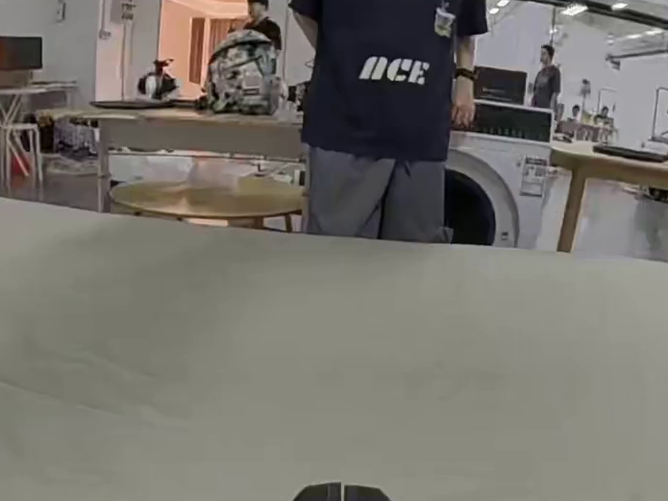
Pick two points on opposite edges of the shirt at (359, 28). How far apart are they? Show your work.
Physical size ~ 41.7 cm
Endpoints: (293, 10), (455, 54)
Size in the image = sqrt((455 - 293)**2 + (54 - 10)**2) = 168 px
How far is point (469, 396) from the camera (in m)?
0.499
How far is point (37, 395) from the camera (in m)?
0.422
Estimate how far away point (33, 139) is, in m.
4.014
